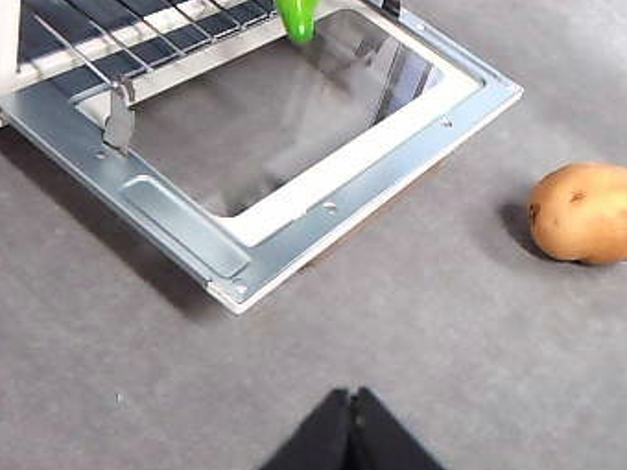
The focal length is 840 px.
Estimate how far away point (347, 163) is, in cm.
45.7
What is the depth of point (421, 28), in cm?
57.3
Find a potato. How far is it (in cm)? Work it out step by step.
Pixel: (596, 214)
Edges: (601, 164), (601, 262)
Size in pixels = 262 − 164 = 98 px
Actual size ≈ 6.0 cm
Distance from the camera = focal length × actual size / size in pixels = 840 × 6.0 / 98 = 51.4 cm
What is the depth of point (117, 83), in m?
0.398
